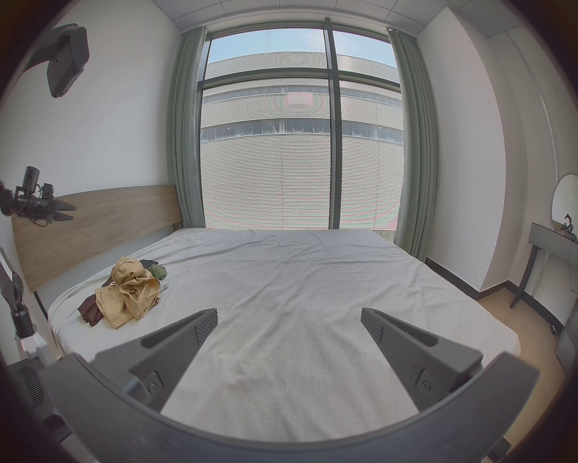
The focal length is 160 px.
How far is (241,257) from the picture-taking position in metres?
0.869

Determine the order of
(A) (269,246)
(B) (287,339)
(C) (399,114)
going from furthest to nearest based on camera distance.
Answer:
(C) (399,114), (A) (269,246), (B) (287,339)

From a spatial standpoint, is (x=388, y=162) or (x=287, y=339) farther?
(x=388, y=162)

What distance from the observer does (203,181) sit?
1508mm

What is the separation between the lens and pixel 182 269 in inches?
28.15

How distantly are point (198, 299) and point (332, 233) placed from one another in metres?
1.094

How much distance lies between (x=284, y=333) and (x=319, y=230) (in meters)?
1.102

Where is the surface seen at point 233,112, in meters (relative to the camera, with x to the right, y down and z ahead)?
(-0.570, -1.238, 1.334)

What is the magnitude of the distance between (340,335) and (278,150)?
1.536 meters

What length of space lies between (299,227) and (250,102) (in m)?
1.407

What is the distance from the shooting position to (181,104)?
1.105 metres

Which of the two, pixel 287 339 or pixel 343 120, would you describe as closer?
pixel 287 339

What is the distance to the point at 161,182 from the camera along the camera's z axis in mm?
1269

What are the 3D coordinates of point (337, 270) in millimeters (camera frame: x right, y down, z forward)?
(232, 186, 715)

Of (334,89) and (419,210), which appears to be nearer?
(334,89)

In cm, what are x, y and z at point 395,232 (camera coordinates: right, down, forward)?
(114.2, 1.1, 146.6)

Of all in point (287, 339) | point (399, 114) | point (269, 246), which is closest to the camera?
point (287, 339)

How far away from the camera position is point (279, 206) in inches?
61.57

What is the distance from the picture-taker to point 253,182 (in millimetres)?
1509

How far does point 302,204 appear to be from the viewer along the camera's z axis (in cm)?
156.5

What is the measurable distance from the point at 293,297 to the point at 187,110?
1.866m

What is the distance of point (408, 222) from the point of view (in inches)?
51.99

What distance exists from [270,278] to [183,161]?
1.454 meters
